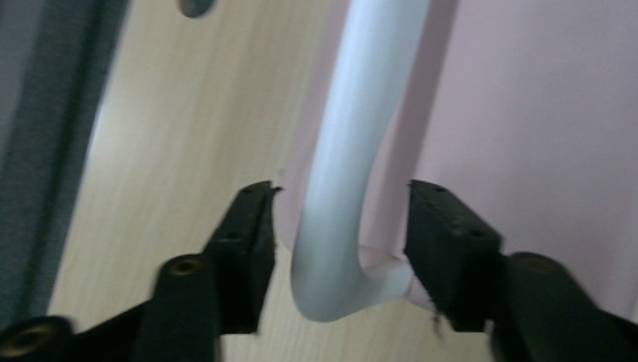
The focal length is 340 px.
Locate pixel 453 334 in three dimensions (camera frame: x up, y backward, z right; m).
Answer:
(-0.139, -0.304, 0.121)

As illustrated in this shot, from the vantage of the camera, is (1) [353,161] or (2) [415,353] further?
(2) [415,353]

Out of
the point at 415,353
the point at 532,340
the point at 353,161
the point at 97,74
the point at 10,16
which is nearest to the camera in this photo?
the point at 532,340

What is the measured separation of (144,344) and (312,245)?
0.051m

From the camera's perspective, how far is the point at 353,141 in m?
0.087

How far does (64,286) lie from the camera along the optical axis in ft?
1.281

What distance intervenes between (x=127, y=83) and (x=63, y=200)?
1012 mm

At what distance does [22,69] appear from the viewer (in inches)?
47.92

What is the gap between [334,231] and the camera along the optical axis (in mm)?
93

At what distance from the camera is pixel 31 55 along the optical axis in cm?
121.0

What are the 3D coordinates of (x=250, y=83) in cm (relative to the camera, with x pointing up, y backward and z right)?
(10.2, -35.5, -7.2)

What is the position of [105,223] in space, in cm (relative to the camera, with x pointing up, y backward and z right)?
(-4.9, -38.3, -24.5)

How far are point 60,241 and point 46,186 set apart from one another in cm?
20.1

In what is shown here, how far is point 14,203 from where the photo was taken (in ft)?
3.893

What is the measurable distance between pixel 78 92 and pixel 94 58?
0.130 meters

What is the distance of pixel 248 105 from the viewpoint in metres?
0.354

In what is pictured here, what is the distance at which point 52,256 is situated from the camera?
1.134m

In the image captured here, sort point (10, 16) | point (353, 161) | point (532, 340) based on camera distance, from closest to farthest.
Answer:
point (532, 340), point (353, 161), point (10, 16)

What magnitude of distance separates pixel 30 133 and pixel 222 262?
5.000 feet

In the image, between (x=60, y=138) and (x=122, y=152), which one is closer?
(x=122, y=152)

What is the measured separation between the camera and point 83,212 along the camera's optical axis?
1.283 ft

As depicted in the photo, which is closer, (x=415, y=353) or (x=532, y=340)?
(x=532, y=340)
